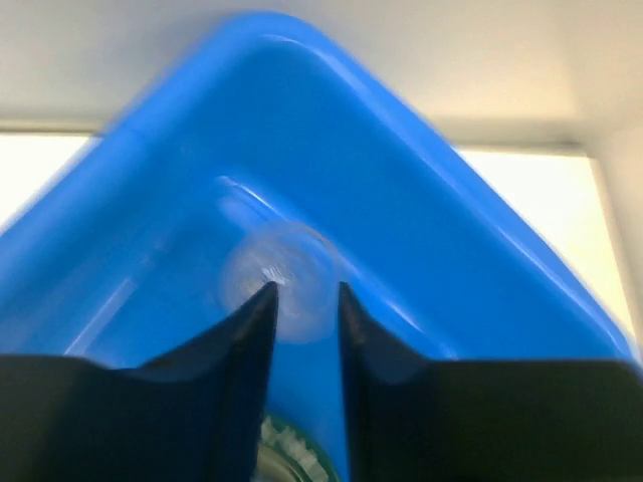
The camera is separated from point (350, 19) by 23.6 centimetres.
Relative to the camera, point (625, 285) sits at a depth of 53.4 centimetres.
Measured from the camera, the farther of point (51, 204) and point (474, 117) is point (474, 117).
